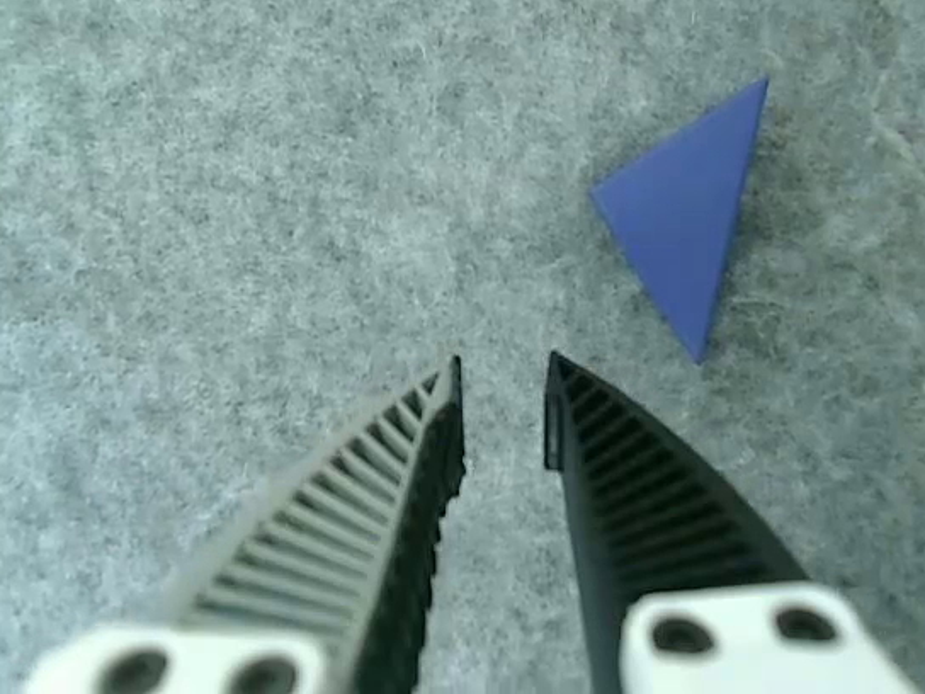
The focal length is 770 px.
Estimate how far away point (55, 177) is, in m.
0.19
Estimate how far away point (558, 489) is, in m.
0.19
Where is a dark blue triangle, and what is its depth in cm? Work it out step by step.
Location: (670, 208)
Endpoints: (595, 188), (735, 221)
Size in pixels = sqrt((735 - 595)^2 + (221 - 188)^2) = 144 px
Physical size ≈ 3.3 cm
Depth = focal length * physical size / size in pixels = 770 * 3.3 / 144 = 17.6 cm
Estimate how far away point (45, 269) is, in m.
0.19
